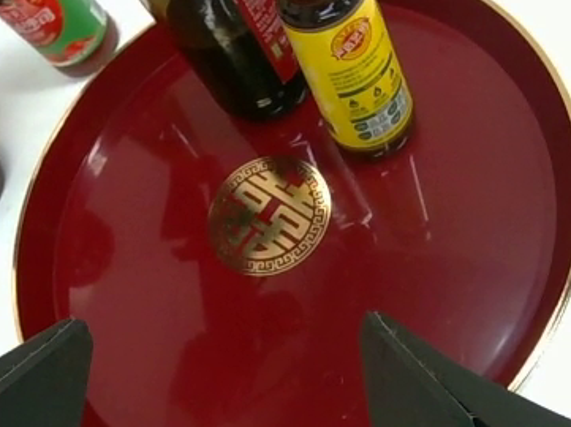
> hmm, the small amber bottle at (328, 5)... left of my hand or right?
Right, that's it.
> What is the depth gap between the gripper fingertips and the small amber bottle at (328, 5), along the approach direction only?
Around 0.135 m forward.
